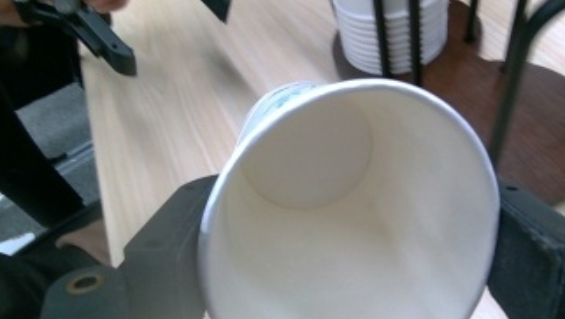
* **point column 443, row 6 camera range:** 0.229 m
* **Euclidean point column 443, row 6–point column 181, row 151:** 0.204 m
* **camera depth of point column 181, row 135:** 0.303 m
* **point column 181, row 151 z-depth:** 0.292 m
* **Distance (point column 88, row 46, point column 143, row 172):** 0.095 m
